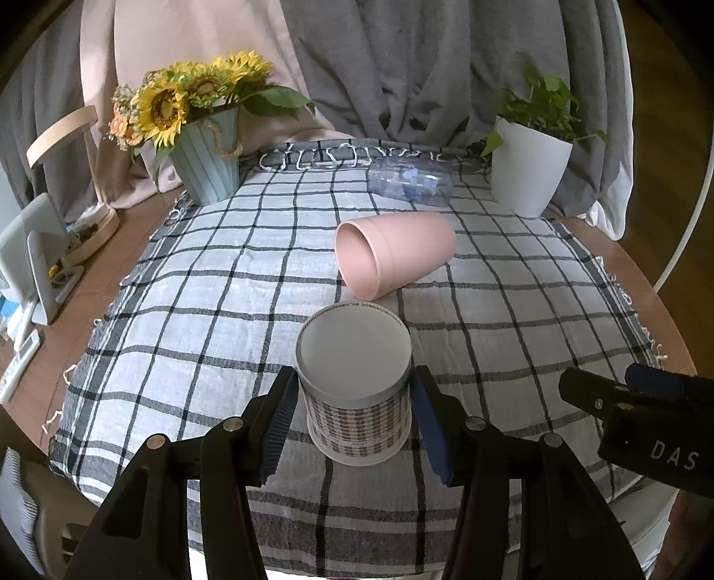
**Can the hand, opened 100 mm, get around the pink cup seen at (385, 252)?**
yes

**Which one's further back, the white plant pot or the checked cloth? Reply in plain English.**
The white plant pot lies farther out.

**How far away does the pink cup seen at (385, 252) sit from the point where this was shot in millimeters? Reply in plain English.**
The pink cup seen at (385, 252) sits about 211 mm away.

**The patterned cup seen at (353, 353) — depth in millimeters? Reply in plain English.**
115 mm.

